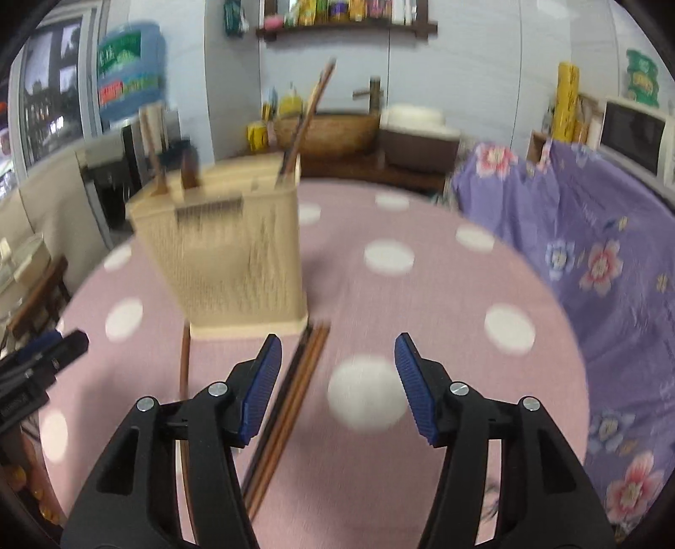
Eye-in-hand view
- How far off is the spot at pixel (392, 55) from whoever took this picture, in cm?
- 78.0 centimetres
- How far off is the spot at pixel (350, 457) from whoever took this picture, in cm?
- 16.1 centimetres
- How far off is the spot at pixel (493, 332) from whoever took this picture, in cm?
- 25.1 centimetres
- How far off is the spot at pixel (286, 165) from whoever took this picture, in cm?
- 20.2 centimetres
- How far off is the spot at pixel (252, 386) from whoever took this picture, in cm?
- 7.8 centimetres
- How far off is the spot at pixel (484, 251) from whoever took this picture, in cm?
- 37.6 centimetres
